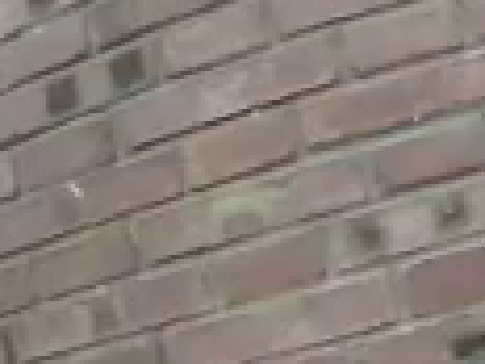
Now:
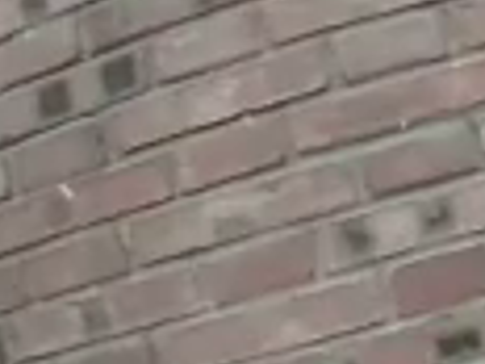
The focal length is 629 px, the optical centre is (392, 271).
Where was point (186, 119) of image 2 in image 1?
[194, 114]
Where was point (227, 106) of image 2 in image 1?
[236, 101]
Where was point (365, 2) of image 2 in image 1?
out of view
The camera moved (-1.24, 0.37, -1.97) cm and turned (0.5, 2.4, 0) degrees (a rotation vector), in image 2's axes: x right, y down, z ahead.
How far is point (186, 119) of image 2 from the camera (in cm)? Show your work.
In image 1: (194, 114)
Lens distortion: too large to triangulate
Depth by eye ≈ 61.6 cm
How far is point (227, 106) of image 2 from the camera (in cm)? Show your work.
In image 1: (236, 101)
Lens distortion: too large to triangulate
Depth by eye ≈ 61.4 cm
